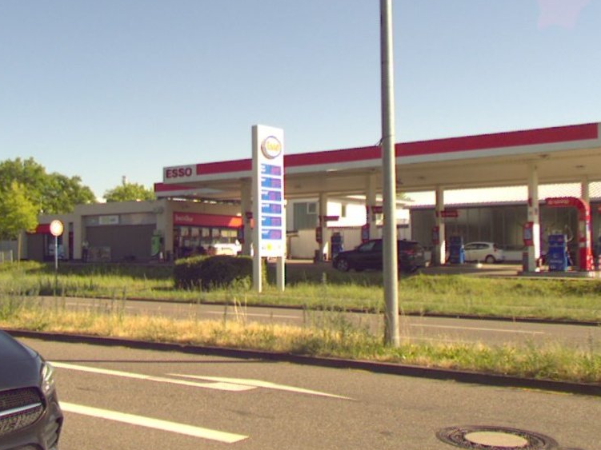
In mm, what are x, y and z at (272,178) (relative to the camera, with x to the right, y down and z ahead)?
(-1195, -1815, 32136)

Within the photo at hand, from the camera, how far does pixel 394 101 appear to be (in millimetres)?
10133

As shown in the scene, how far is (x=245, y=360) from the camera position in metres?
10.2

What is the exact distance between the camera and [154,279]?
132 feet

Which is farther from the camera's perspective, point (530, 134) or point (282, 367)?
point (530, 134)

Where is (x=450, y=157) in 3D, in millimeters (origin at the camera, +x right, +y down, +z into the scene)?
(6383, -2870, 36332)

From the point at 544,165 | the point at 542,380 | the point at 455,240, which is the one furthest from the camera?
the point at 455,240

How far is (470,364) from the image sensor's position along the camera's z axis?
9.11 meters

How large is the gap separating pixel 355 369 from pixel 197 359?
6.88 feet

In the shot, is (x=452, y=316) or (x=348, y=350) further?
(x=452, y=316)

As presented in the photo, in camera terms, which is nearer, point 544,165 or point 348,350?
point 348,350

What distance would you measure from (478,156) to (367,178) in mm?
7618

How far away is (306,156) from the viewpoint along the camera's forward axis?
40.1 m

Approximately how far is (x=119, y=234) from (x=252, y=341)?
1881 inches

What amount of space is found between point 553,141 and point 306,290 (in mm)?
11864

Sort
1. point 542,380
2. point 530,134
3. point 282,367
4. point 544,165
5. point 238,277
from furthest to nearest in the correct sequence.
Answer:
point 544,165 > point 530,134 > point 238,277 > point 282,367 > point 542,380

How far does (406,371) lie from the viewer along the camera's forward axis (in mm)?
9231

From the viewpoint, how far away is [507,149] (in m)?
35.1

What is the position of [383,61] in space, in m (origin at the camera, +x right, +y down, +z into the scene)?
(0.99, -1.97, 10.21)

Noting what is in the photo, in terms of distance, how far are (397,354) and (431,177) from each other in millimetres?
35610

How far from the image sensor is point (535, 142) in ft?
113

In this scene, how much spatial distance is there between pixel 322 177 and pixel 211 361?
33.0 meters

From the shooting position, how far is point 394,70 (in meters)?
10.3
